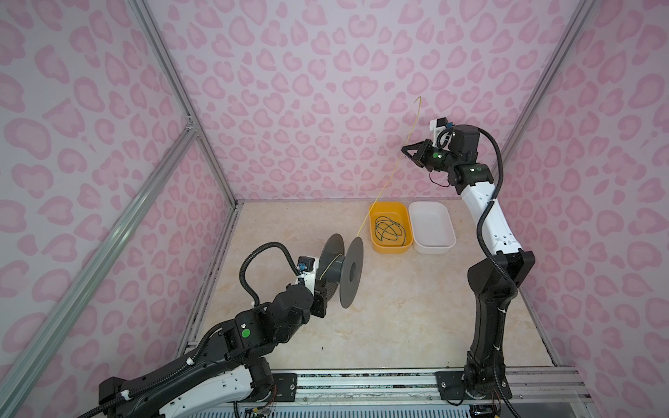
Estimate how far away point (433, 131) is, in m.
0.751
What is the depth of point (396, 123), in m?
0.987
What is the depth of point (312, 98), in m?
0.912
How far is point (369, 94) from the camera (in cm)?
90.8
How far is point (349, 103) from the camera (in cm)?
93.0
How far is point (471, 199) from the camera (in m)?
0.619
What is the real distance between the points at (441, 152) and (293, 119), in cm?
55.2
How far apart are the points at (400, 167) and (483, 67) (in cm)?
44.5
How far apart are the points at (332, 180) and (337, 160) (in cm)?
11.4
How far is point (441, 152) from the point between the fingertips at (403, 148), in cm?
13.7
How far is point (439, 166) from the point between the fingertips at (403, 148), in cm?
15.0
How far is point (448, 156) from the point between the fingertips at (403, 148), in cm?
16.2
